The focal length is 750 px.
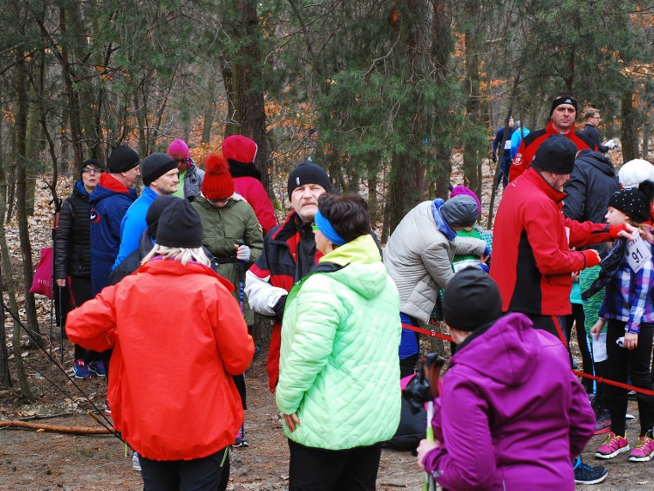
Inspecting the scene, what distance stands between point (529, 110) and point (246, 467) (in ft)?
42.1

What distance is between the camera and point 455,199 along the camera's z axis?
21.4 feet

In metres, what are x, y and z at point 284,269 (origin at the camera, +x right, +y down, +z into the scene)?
(-0.26, 0.15, 4.64)

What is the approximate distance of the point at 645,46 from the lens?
14793 millimetres

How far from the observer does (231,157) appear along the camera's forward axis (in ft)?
23.6

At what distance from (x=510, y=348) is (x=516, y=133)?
8.96 metres

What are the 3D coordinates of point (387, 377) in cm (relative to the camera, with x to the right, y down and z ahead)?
(29, 63, 360)

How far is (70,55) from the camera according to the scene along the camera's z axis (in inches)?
434

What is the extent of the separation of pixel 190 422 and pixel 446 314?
53.8 inches

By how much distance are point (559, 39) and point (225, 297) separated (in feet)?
34.5

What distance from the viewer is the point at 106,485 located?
5.40 m

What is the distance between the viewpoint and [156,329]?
341 centimetres

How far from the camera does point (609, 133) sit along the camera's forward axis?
19957 mm

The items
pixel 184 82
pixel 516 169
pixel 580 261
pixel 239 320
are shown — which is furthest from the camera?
pixel 184 82

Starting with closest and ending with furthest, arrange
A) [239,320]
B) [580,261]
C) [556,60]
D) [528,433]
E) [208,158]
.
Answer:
[528,433], [239,320], [580,261], [208,158], [556,60]

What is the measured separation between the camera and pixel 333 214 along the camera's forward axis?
3.67m

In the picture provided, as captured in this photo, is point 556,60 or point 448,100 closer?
point 448,100

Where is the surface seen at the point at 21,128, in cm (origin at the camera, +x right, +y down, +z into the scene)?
(-424, -162, 1042)

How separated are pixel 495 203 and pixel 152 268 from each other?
22.4 m

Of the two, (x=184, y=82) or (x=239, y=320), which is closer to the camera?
(x=239, y=320)

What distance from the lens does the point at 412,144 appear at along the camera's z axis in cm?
876

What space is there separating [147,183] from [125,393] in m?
2.45
